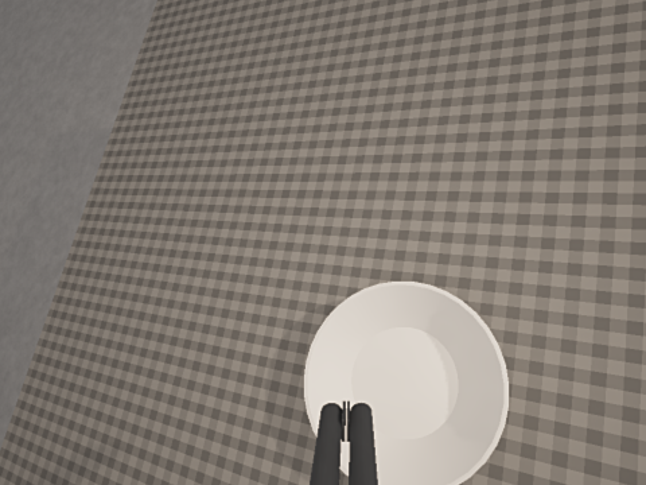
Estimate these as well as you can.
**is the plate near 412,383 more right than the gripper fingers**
yes

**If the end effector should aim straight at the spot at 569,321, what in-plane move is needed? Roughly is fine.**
Slide 15 centimeters to the right and 1 centimeter up.

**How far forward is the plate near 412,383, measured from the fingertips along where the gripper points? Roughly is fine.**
Approx. 10 centimeters.

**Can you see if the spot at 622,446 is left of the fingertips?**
no

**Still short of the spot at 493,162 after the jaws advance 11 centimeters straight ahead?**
yes

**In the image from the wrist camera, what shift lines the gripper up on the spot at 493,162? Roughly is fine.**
Just 12 centimeters to the right and 12 centimeters up.

